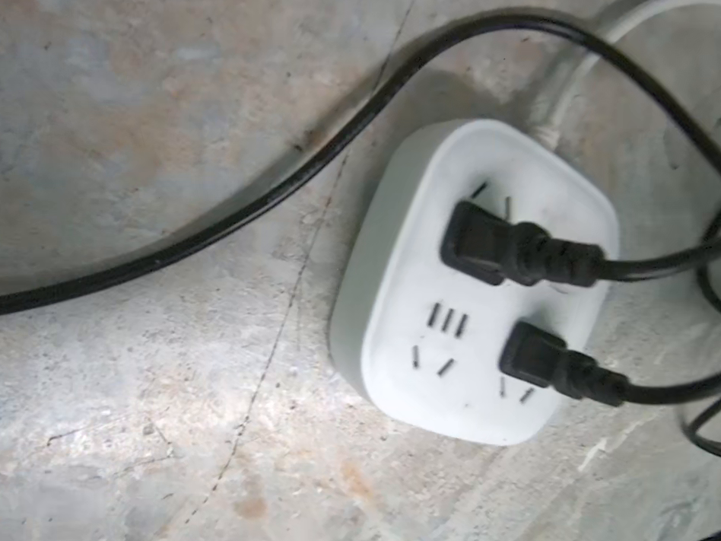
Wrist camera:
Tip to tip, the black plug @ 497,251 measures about five centimetres.
